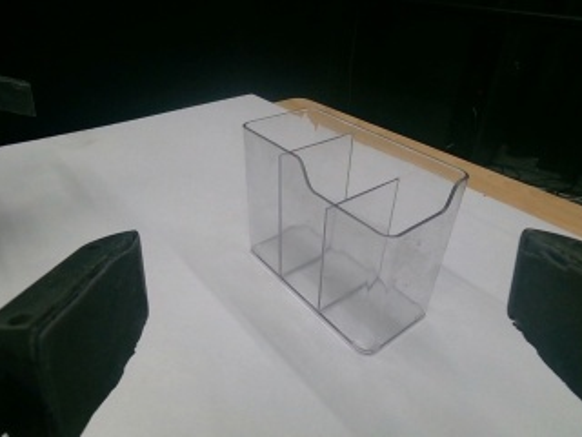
From where this photo was taken, how far away is the organiser located at column 355, row 226?
Estimated at 196 millimeters.
From where this photo was taken, how far away is pixel column 355, row 188?
Estimated at 275 millimeters.
From where this photo was taken, how far away is pixel column 246, row 308?
Estimated at 262 millimeters.
